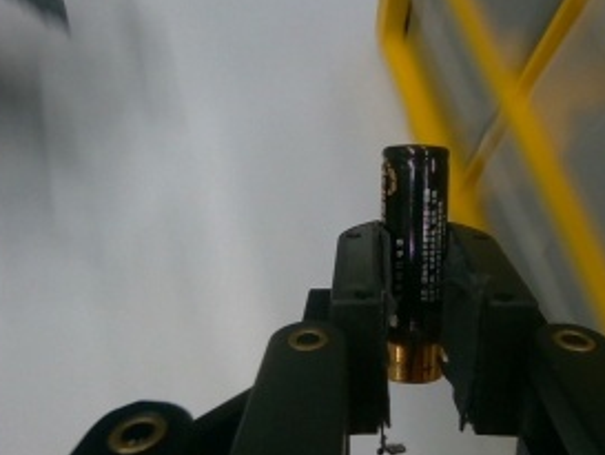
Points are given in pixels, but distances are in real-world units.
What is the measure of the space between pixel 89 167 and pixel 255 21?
6.31 inches

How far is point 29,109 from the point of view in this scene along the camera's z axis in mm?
356

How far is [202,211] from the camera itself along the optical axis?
321 mm

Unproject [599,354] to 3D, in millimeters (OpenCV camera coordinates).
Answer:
(42, 18, 63)

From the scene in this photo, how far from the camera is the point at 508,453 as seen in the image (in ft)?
0.84

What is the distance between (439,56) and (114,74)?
231 millimetres

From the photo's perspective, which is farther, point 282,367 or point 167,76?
point 167,76

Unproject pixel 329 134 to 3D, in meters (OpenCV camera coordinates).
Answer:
(0.019, -0.064, 0.335)

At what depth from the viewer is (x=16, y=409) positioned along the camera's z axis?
0.29 meters

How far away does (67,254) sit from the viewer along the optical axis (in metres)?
0.32

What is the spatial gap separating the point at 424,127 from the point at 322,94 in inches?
3.25

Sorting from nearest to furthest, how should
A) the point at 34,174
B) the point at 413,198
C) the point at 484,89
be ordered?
the point at 413,198 → the point at 484,89 → the point at 34,174

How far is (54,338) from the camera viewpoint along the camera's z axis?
29.8 centimetres

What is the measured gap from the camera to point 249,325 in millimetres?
292

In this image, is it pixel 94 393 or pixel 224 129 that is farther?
pixel 224 129

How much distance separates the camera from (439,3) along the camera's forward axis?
0.24m

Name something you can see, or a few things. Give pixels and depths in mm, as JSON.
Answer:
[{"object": "black battery", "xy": [413, 234], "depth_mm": 98}]

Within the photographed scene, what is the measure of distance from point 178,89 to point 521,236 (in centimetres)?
25.8
